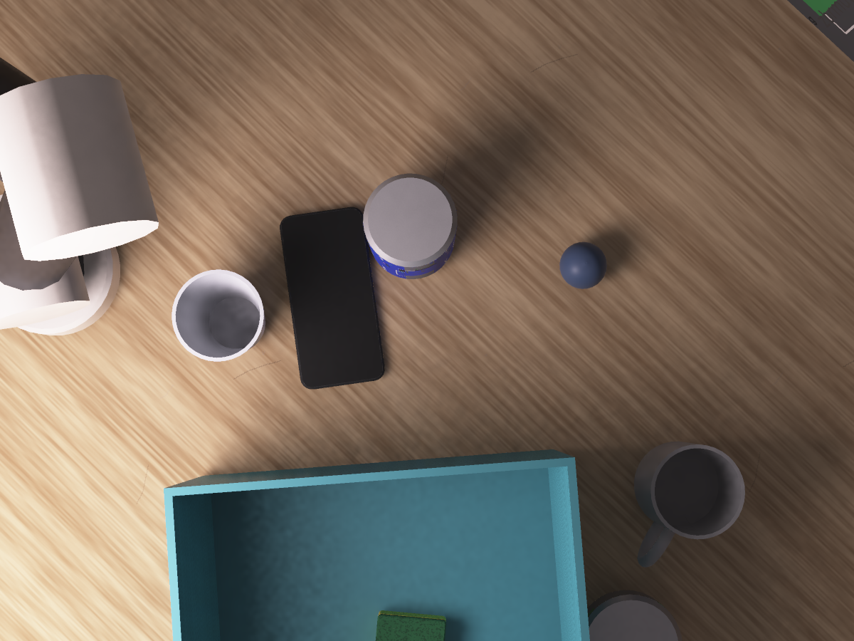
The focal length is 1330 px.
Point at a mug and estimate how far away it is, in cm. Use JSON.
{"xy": [686, 495], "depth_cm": 113.2}
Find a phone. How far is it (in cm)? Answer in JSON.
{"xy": [331, 298], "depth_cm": 113.9}
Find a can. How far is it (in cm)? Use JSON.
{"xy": [410, 225], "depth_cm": 104.0}
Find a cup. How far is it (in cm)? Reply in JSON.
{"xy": [218, 315], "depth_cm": 114.2}
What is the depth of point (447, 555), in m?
1.130
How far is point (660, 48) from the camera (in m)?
1.160
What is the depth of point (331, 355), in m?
1.136
